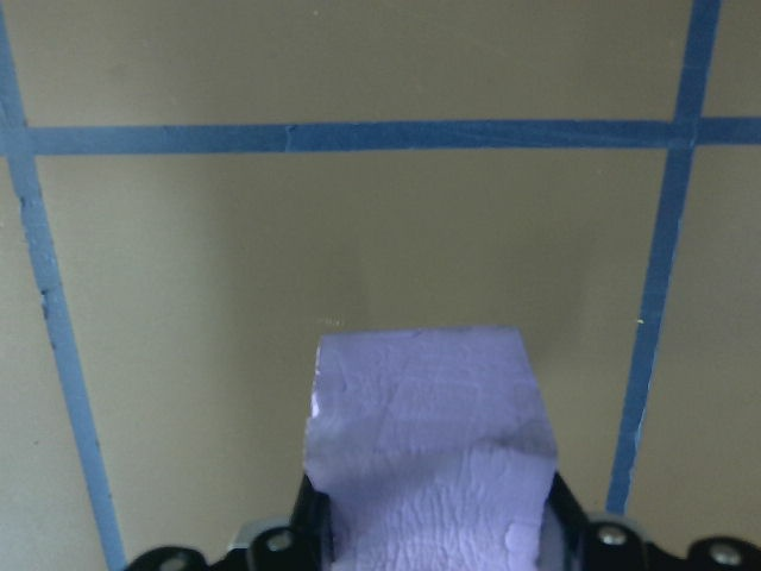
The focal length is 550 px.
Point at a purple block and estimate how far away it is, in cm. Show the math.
Position in the image: (432, 452)
Endpoints: (306, 449), (554, 449)
Size in pixels = 554 - 306 = 248 px
Real size ≈ 5.9 cm
Distance = focal length * real size / size in pixels = 550 * 5.9 / 248 = 13.1 cm
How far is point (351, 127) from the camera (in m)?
0.20
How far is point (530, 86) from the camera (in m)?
0.19
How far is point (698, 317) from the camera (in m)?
0.22
